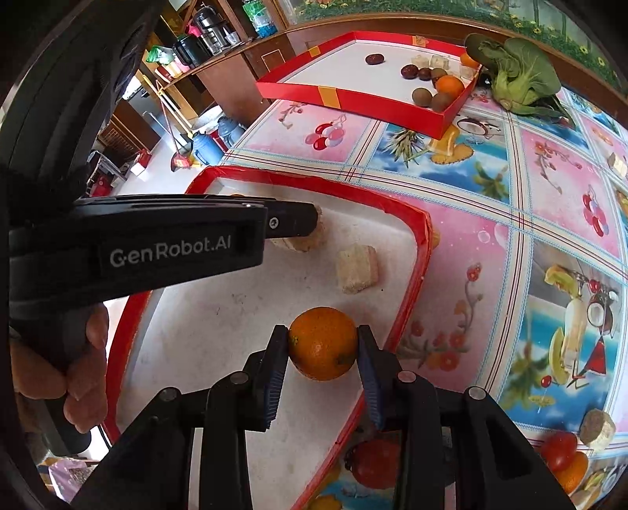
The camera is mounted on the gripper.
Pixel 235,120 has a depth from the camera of 133 cm.
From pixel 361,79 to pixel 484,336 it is 32 cm.
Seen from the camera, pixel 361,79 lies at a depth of 24 cm.
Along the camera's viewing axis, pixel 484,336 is 12 cm out.
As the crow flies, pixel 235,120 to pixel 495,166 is 166 cm.
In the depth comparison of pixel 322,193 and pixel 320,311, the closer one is pixel 320,311.
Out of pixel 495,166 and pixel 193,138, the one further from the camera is pixel 193,138.
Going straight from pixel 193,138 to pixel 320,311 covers 166 cm.
